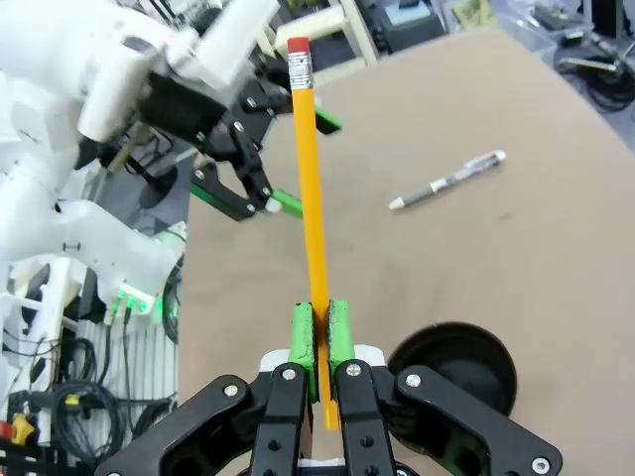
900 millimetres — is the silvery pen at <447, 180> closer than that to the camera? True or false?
True.
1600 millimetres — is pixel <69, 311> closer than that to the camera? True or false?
True.
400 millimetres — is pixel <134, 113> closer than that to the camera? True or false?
True.
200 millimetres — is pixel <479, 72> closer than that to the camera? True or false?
False.
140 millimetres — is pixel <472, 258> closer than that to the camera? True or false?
False.
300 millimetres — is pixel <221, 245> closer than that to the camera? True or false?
False.
